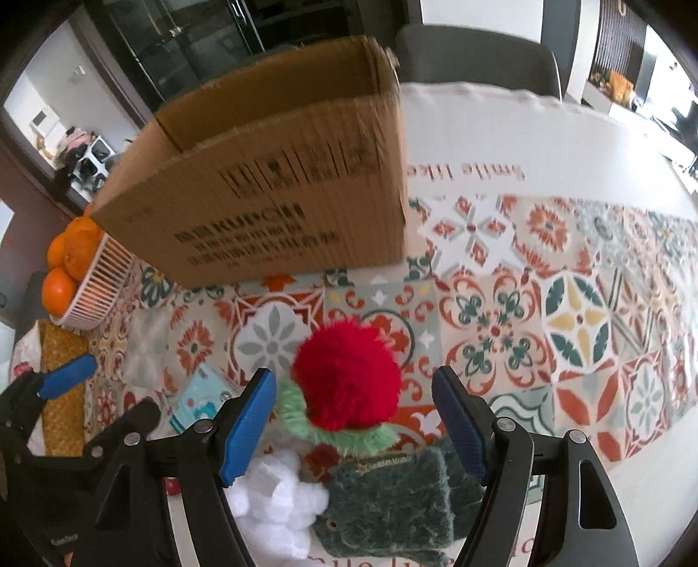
Quick one: depth of the surface at x=240, y=287?
Approx. 24.8 cm
Is the surface at x=277, y=524 set back farther from the camera than the surface at x=528, y=298? Write 1 for yes and 0 for no.
0
How far does the camera sit from the surface at x=196, y=189?
Approx. 12.6 cm
Could you estimate how far the surface at x=229, y=287 is from the camera?
Approx. 25.2 cm
